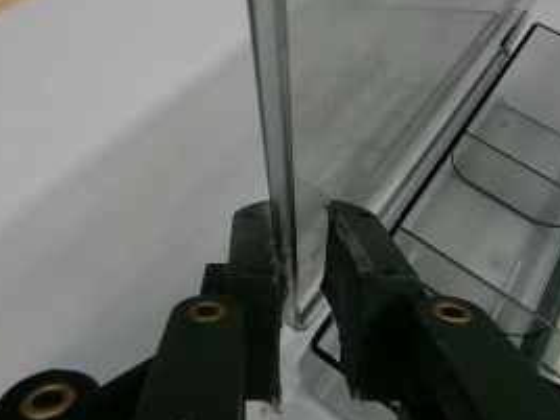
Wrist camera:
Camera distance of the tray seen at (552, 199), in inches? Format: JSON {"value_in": 8.3}
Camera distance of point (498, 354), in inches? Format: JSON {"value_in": 2.5}
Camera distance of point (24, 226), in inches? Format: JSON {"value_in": 7.0}
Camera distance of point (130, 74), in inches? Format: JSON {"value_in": 8.8}
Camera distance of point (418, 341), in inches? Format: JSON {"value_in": 2.8}
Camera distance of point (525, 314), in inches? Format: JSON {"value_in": 7.0}
